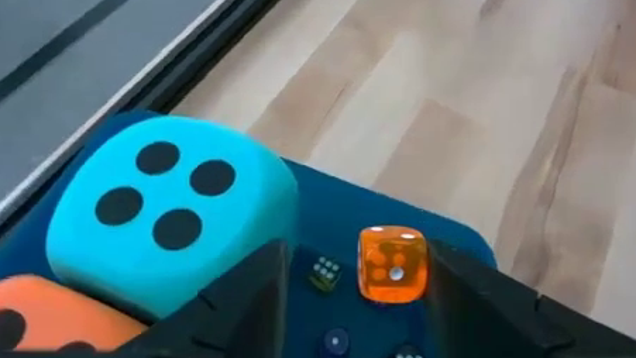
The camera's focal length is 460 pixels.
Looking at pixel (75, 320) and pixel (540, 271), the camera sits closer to pixel (75, 320).
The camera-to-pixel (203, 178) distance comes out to 17.6 centimetres.
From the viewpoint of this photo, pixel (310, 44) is 33.6 centimetres away.
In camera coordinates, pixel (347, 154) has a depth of 28.6 centimetres.
